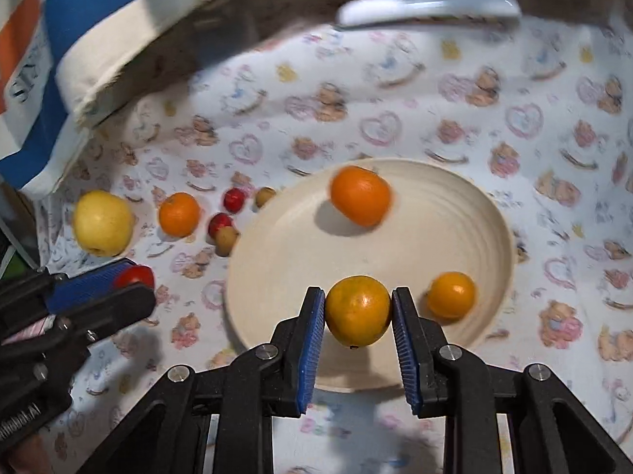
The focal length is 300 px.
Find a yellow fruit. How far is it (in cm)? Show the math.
Location: (359, 302)
Endpoints: (357, 275), (357, 346)
Apparent size = 346 - 275 = 71 px
Actual size ≈ 2.9 cm
Distance = focal length * actual size / apparent size = 300 * 2.9 / 71 = 12.3 cm
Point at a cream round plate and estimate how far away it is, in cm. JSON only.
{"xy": [440, 225], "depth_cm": 21.9}
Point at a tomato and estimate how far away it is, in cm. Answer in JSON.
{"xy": [135, 273], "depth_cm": 11.5}
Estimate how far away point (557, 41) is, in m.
0.173
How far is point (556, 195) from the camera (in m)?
0.237
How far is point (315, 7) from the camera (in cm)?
26.6
